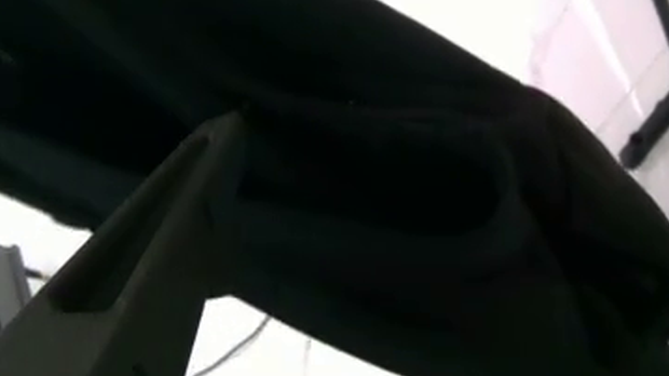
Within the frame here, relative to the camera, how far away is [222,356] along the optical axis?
1552mm

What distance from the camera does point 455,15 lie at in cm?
144.8

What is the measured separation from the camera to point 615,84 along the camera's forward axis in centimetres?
112.9

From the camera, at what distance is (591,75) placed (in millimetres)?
1167

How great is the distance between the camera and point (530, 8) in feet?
4.323

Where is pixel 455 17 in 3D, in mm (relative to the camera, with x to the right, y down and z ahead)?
(303, -426, 1449)

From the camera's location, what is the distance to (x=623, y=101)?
1109 mm

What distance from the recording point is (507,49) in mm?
1319

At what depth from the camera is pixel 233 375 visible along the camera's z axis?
149.6 centimetres

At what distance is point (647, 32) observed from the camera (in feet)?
3.668
